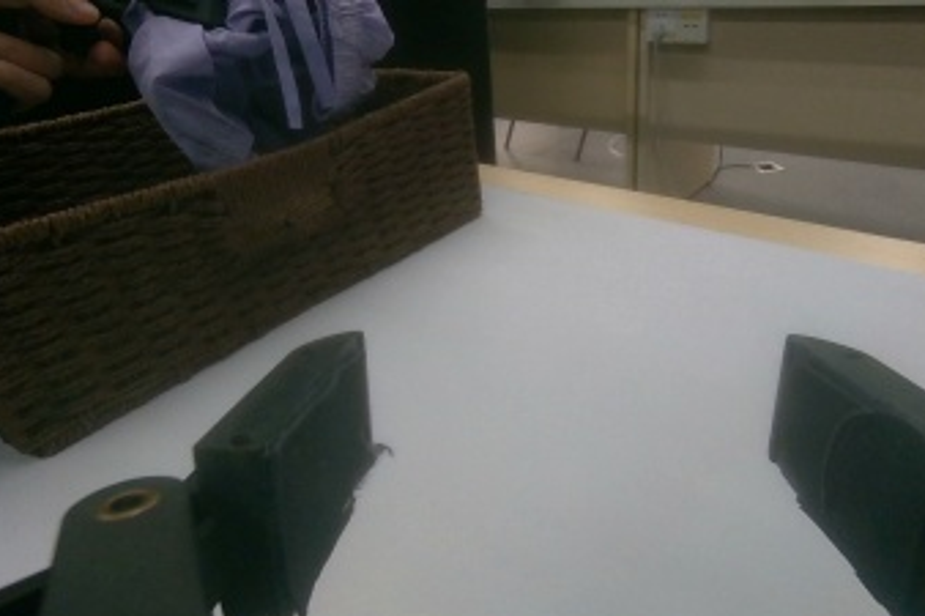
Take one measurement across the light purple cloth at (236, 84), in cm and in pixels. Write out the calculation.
Real span ≈ 15.1 cm
Edge pixels: (138, 84), (373, 84)
Span in the image = 373 - 138 = 235 px
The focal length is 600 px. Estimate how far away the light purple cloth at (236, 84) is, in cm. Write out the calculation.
Distance from the camera = focal length × real span / span in the image = 600 × 15.1 / 235 = 38.6 cm
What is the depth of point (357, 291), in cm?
45.1
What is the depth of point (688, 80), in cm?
174.3
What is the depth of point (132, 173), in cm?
53.4
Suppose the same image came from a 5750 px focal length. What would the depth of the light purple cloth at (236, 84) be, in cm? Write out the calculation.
Distance from the camera = focal length × real span / span in the image = 5750 × 15.1 / 235 = 369.5 cm
